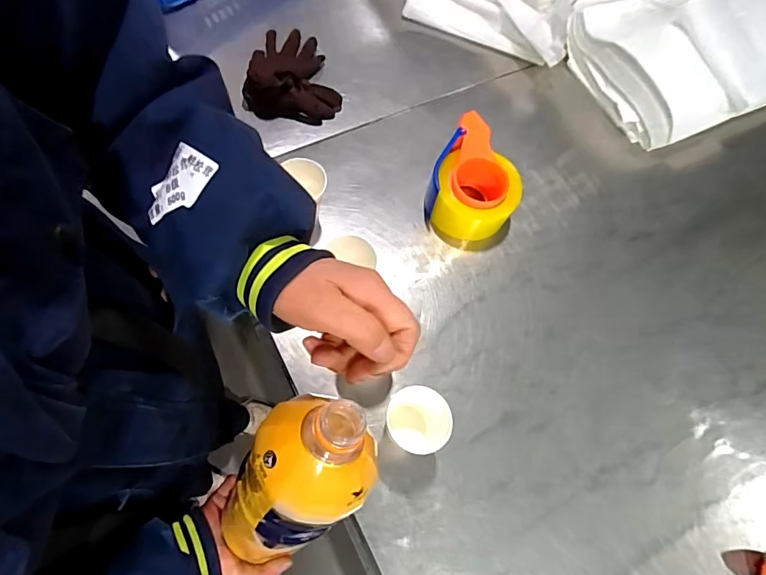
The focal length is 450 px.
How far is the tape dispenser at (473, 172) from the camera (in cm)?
66.8
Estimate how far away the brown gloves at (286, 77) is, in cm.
73.8
